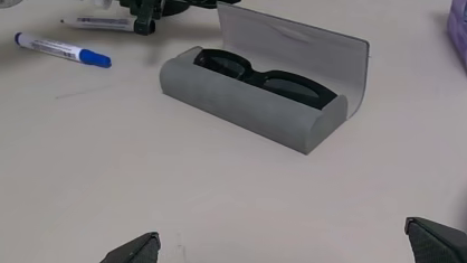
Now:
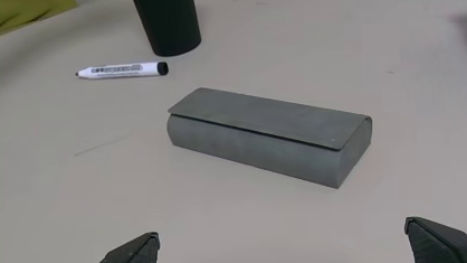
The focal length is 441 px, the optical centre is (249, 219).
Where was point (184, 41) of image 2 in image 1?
[178, 4]
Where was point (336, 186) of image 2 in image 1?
[306, 152]
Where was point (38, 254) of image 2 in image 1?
[15, 186]
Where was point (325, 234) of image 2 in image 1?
[293, 193]
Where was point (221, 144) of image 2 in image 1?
[203, 102]
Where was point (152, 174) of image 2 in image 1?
[133, 123]
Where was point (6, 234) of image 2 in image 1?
out of view
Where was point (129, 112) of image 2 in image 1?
[114, 63]
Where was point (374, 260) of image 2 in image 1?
[336, 219]
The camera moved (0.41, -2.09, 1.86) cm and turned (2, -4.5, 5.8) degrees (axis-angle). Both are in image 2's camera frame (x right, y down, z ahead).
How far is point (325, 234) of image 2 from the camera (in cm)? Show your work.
Same point in image 1: (293, 193)
Lens distortion: small
Without the rotation = (293, 193) rotated by (-2, 4.5, -5.8) degrees = (326, 202)
Shift in y = 202 - 234 = -32 px
Pixels from centre = 202 - 219 = -17 px
Depth = (focal length * move down - pixels from centre * move ahead) / shift = (441 * (-2.09) - (-17) * 1.86) / (-32) = (-921.69 - (-31.62)) / (-32) = -890.07 / (-32) = 27.8 cm
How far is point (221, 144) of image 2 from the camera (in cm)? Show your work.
Same point in image 1: (203, 102)
Lens distortion: small
Without the rotation = (203, 102) rotated by (-2, 4.5, -5.8) degrees = (227, 122)
Shift in y = 122 - 144 = -22 px
Pixels from centre = 122 - 219 = -97 px
Depth = (focal length * move down - pixels from centre * move ahead) / shift = (441 * (-2.09) - (-97) * 1.86) / (-22) = (-921.69 - (-180.42)) / (-22) = -741.27 / (-22) = 33.7 cm
